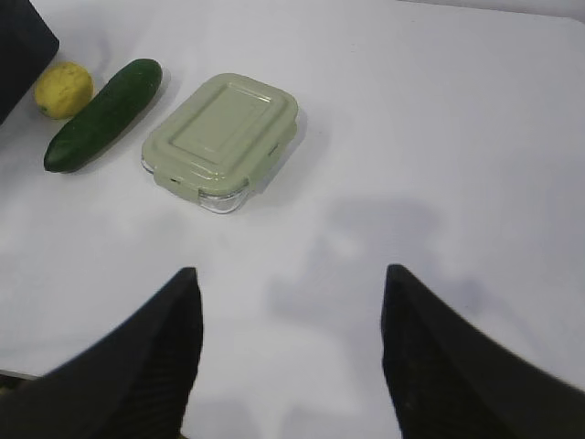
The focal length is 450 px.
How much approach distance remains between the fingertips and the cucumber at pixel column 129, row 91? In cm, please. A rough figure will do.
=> 38
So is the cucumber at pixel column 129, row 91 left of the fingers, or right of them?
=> left
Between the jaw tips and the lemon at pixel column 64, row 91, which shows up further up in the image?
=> the lemon at pixel column 64, row 91
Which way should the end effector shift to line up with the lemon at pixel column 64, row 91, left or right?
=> left
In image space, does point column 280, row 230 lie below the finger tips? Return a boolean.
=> false
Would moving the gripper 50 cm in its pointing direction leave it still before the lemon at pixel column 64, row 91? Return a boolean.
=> false
